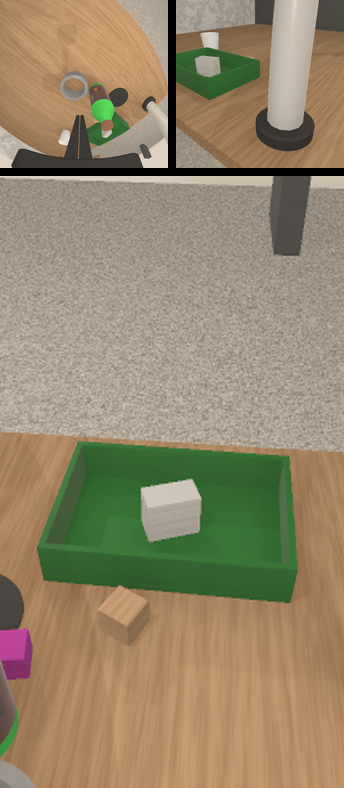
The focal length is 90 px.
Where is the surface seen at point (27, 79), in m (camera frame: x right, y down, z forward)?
(-0.244, -0.018, 0.332)

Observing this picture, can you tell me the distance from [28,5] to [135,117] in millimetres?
775

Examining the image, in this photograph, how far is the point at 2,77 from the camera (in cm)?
32.2

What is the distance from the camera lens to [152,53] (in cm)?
29.5

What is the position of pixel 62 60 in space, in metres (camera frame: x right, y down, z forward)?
(-0.076, -0.087, 0.306)

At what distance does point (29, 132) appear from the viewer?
495 millimetres

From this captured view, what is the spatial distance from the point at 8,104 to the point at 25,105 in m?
0.14

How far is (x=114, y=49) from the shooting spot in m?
0.29

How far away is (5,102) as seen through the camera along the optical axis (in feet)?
1.26

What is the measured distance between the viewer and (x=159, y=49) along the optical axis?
942 millimetres

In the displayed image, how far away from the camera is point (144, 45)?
0.932 ft

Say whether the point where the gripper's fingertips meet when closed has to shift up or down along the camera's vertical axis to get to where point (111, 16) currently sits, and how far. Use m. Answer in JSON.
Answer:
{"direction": "up", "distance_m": 0.297}

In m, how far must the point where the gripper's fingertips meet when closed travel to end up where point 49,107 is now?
0.29

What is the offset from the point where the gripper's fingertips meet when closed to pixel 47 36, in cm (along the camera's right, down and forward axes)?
(-12.1, -23.1, 11.1)

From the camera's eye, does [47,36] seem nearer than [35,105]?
Yes

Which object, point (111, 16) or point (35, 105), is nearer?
point (111, 16)

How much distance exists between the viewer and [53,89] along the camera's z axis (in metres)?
0.35

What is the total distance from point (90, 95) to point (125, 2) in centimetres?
124.6

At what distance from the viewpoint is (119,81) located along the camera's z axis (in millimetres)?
345

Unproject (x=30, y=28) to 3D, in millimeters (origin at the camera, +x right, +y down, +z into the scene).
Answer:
(-201, -214, 247)

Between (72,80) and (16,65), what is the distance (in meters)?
0.26

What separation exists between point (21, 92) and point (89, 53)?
0.36 m

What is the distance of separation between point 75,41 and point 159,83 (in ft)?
1.51
